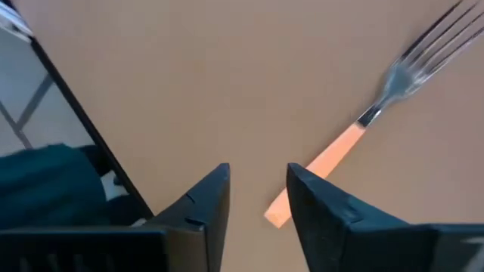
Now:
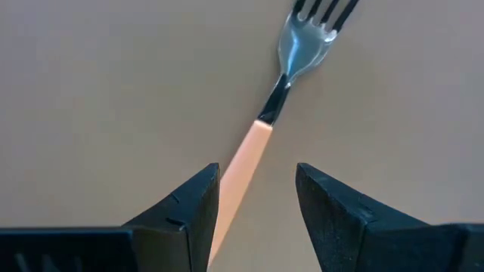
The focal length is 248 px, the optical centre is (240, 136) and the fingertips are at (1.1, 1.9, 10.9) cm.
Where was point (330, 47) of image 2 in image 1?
[422, 85]
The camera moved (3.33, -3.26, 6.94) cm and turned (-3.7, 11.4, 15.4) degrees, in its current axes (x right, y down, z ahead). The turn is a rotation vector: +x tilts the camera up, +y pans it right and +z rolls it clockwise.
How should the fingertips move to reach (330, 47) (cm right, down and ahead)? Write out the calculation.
Same point in image 1: (422, 85)
Lens distortion: small
With the camera's turn undone = (422, 85) rotated by (3.7, -11.4, -15.4) degrees = (339, 38)
Parallax in x = 339 - 330 = 9 px, too small to triangulate
Estimated depth: about 12.6 cm
Right of the camera = (x - centre x) * depth / focal length = (330 - 240) * 12.6 / 248 = 4.6 cm
Down from the camera = (y - centre y) * depth / focal length = (47 - 136) * 12.6 / 248 = -4.5 cm
Offset = (right, down, depth) - fingertips = (4.6, -4.5, 12.6) - (1.1, 1.9, 10.9) = (3.5, -6.4, 1.7) cm
Between the fingers? no
